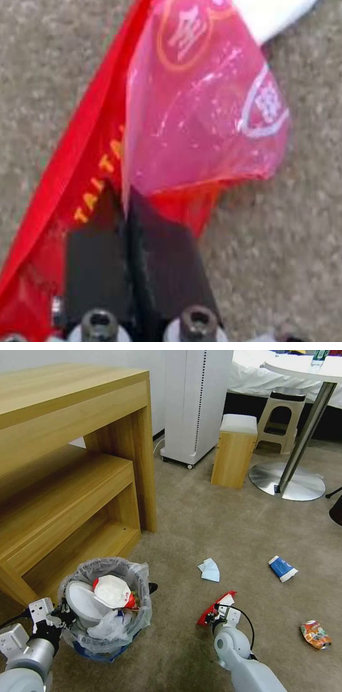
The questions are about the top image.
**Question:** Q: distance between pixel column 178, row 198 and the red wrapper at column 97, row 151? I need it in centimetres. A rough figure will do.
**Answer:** 3

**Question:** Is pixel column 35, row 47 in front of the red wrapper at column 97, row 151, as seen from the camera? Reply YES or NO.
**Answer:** NO

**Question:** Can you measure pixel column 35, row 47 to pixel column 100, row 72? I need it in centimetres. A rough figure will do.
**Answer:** 4

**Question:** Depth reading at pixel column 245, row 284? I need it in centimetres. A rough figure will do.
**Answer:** 14

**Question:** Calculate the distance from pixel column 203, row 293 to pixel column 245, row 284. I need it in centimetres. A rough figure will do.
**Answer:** 4

